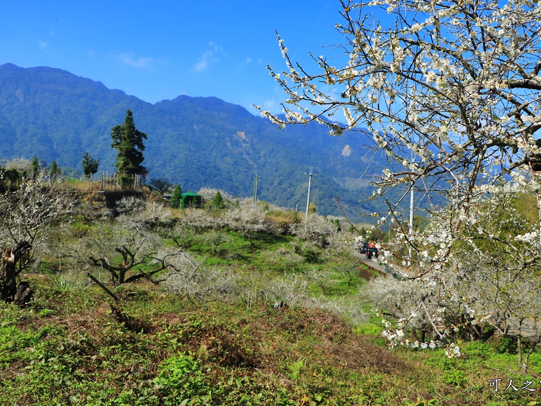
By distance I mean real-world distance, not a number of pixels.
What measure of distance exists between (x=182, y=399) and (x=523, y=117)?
4.39 meters

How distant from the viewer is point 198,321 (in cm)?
650

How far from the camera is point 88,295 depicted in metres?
8.49

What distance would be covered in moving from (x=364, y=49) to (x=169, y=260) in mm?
12175

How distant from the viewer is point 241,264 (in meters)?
17.7

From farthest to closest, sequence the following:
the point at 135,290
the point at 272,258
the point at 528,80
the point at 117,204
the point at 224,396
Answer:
1. the point at 117,204
2. the point at 272,258
3. the point at 135,290
4. the point at 224,396
5. the point at 528,80

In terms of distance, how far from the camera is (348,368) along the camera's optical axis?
6.08m

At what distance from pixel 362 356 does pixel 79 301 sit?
21.6 feet

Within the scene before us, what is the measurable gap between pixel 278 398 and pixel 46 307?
17.3 ft

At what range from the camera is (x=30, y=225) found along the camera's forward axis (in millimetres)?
9681

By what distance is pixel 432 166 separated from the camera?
243 cm

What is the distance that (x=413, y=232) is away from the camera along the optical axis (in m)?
2.61

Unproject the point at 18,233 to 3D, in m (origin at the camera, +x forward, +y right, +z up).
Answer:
(9.05, -6.96, -0.86)

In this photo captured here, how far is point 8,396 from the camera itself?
11.4 feet

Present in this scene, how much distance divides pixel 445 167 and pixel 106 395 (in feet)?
13.6

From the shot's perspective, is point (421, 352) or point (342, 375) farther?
point (421, 352)

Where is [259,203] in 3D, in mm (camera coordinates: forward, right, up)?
(37206, -1277, -16)

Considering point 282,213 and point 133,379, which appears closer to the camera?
point 133,379

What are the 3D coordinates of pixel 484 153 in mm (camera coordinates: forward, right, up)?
(2484, 1652, 383)

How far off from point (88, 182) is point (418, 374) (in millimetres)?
25563

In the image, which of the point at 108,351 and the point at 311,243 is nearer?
the point at 108,351

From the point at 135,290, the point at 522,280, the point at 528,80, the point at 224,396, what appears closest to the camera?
the point at 528,80

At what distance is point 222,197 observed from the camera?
37883 millimetres
